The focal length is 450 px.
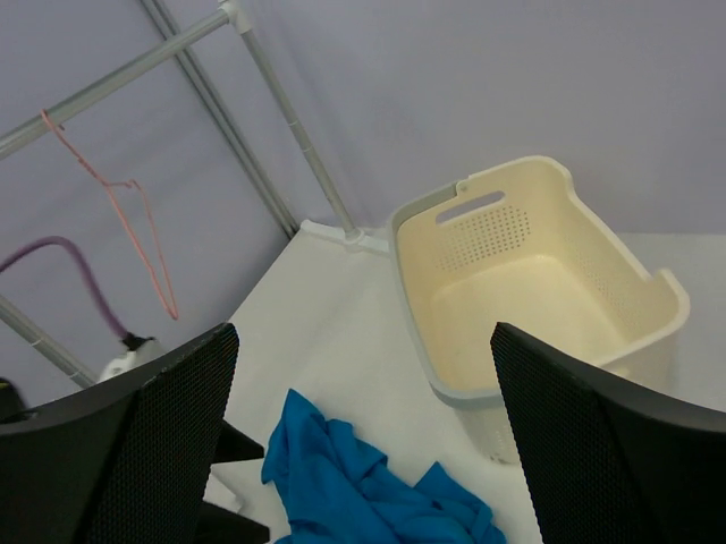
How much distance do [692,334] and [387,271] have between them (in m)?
0.513

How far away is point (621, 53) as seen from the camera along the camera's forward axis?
55.3cm

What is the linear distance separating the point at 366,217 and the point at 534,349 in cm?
90.0

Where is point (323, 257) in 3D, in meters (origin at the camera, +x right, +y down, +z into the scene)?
(-0.100, -0.044, 1.017)

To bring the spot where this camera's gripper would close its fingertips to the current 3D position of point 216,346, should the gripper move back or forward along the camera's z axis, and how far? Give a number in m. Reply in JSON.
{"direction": "back", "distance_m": 0.019}

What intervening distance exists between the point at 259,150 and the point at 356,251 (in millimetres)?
317

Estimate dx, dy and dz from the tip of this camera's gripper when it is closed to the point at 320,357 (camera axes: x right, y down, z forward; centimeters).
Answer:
(-8.3, 12.6, 65.2)

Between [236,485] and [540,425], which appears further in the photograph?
[236,485]

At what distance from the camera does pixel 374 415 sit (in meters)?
0.673

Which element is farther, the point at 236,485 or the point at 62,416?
the point at 236,485

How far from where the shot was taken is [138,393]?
0.290 ft

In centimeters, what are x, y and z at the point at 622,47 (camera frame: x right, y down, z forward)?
(31.8, -28.7, 54.7)

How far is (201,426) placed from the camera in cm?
11.8

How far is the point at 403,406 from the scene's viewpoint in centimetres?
66.7

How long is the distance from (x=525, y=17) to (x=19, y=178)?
772mm

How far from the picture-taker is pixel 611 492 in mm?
78

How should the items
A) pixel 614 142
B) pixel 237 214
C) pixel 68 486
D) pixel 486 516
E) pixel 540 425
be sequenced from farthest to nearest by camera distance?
pixel 237 214 > pixel 614 142 > pixel 486 516 > pixel 540 425 > pixel 68 486

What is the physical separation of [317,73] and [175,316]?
0.543 metres

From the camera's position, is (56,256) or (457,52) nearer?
(457,52)

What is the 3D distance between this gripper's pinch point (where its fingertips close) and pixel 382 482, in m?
0.483

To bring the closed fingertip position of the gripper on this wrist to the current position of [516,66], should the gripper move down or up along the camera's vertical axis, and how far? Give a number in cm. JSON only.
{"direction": "up", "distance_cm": 31.5}

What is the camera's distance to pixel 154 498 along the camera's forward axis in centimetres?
9.3

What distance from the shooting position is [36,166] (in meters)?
0.694

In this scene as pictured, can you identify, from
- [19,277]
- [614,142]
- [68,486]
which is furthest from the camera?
[19,277]

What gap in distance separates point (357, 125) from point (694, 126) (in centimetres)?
51.6

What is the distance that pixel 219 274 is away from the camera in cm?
100.2

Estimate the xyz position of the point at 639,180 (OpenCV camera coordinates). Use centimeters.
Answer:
(41.1, -14.6, 66.5)
